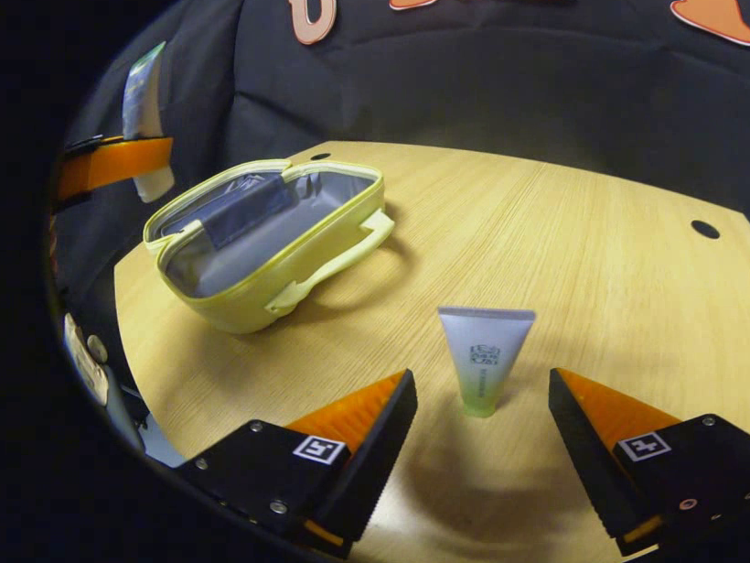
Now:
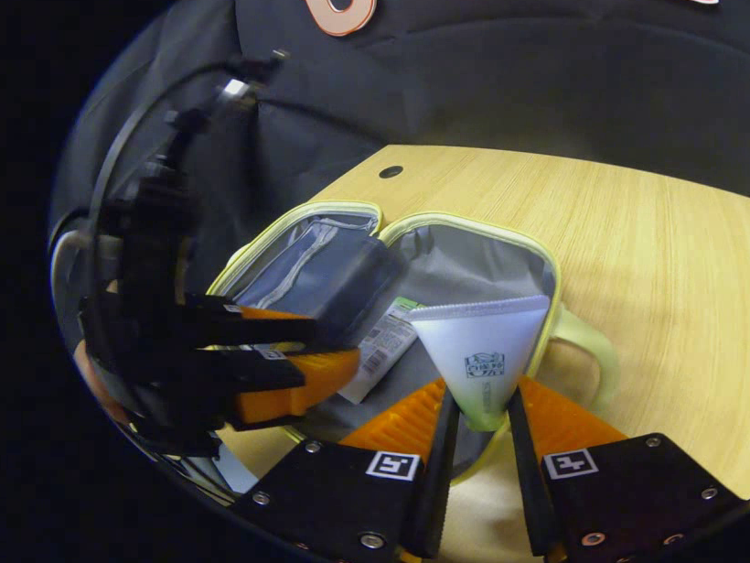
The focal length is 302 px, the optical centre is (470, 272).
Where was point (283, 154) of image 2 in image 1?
[247, 141]
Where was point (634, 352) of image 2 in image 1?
[432, 266]
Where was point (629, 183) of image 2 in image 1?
[499, 164]
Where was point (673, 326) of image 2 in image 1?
[482, 253]
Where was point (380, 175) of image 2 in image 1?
[310, 159]
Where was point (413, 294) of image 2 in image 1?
[287, 221]
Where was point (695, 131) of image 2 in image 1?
[568, 118]
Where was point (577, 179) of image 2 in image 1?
[453, 161]
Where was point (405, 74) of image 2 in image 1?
[345, 80]
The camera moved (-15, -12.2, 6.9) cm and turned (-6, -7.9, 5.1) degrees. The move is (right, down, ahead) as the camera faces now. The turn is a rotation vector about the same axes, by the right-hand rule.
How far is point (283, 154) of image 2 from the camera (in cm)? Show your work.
Same point in image 1: (247, 141)
Lens distortion: too large to triangulate
Depth ≈ 66.9 cm
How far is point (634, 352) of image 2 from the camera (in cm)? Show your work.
Same point in image 1: (432, 266)
Lens distortion: too large to triangulate
Depth ≈ 24.2 cm
